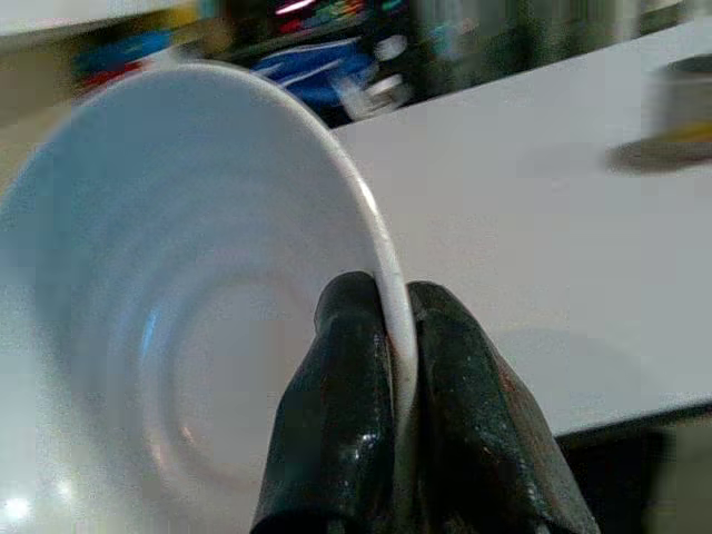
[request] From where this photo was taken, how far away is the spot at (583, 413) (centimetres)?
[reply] Around 23.1 centimetres.
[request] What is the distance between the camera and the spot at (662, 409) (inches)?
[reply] Around 8.7 inches.
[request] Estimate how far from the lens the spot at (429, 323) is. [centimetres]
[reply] Around 7.0 centimetres.
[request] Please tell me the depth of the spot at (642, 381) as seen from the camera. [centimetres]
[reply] Around 23.5 centimetres.
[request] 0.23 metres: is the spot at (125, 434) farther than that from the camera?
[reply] No.
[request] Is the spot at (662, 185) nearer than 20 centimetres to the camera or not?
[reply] No.
